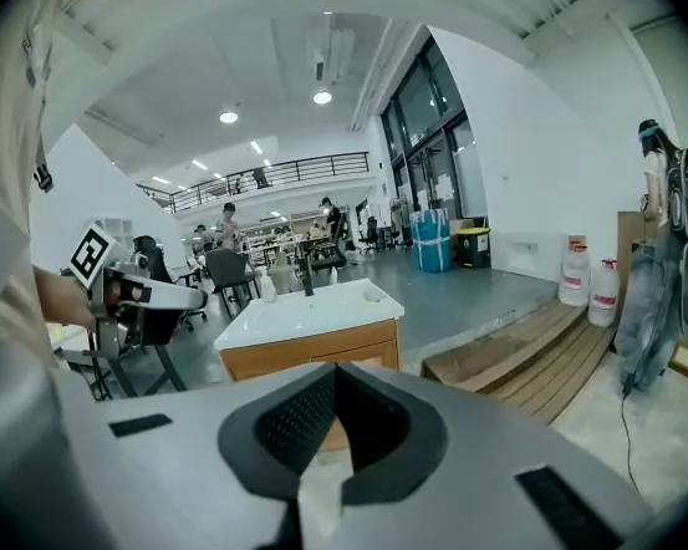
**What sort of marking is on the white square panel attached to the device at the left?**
A black-and-white square fiducial marker

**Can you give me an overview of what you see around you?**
I'm in a large, bright indoor space with white walls, an upper level and several people in the background. In front of me is a white sink top on a wooden cabinet with a dark faucet, and another gripper is held out on the left. On the right there are wooden steps, two white jugs and a person standing near the edge of the view.

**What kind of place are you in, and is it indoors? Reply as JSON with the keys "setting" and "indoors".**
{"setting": "large open workspace", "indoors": true}

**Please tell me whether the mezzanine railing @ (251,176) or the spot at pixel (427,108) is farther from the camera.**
The mezzanine railing @ (251,176).

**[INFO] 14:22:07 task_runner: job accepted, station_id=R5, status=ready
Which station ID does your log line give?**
R5

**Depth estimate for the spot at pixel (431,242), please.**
~8.4 feet.

